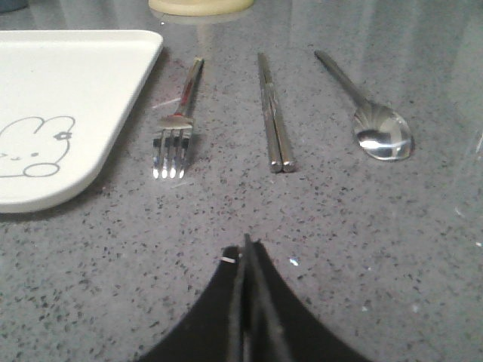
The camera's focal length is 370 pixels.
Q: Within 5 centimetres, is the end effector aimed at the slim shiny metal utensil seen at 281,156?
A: Yes
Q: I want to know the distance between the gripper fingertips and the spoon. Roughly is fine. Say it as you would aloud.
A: Seventeen centimetres
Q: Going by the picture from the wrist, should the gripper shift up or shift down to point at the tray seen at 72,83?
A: Up
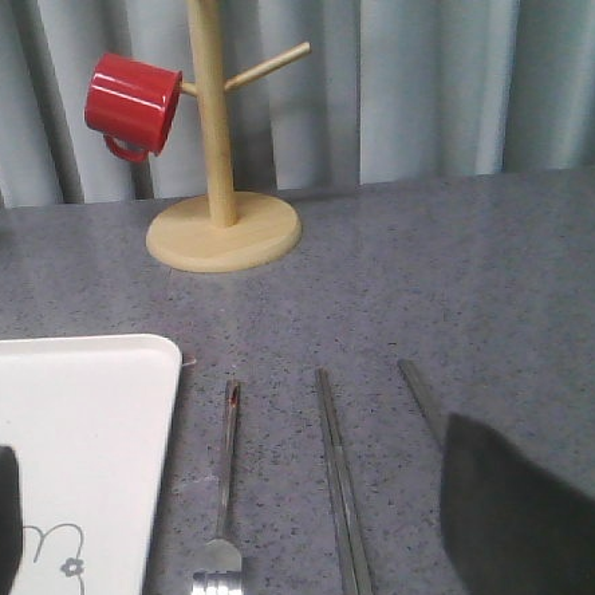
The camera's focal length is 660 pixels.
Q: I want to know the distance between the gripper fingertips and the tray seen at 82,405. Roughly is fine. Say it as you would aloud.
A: Thirty-four centimetres
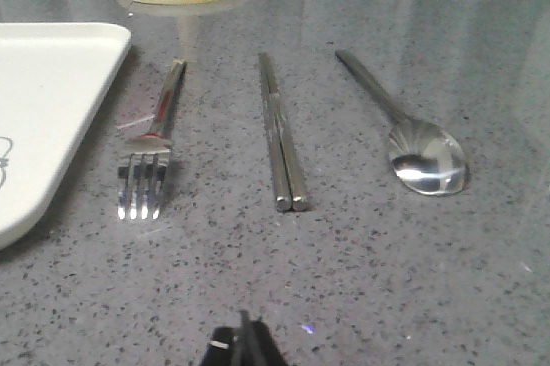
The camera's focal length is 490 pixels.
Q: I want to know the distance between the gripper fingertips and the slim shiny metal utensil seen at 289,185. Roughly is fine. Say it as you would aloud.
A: Twelve centimetres
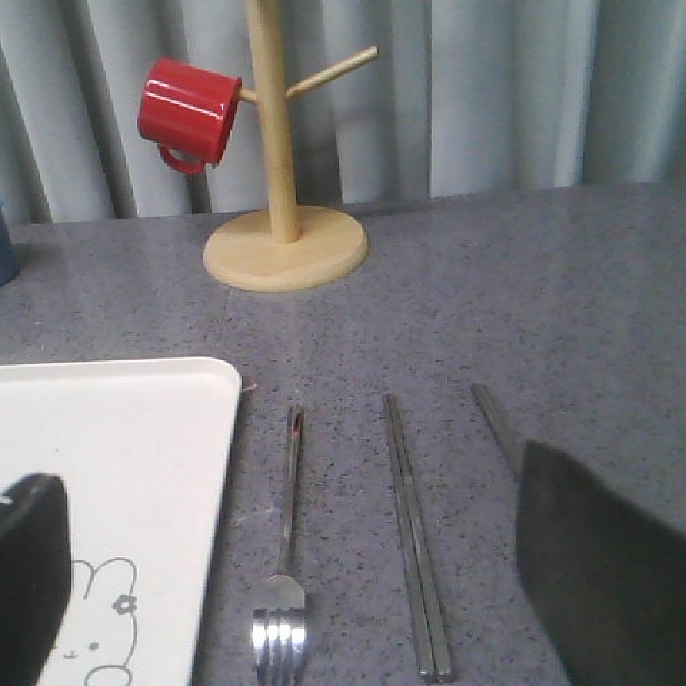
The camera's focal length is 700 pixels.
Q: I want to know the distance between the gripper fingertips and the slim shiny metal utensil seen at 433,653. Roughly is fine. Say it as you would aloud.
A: Twenty-three centimetres
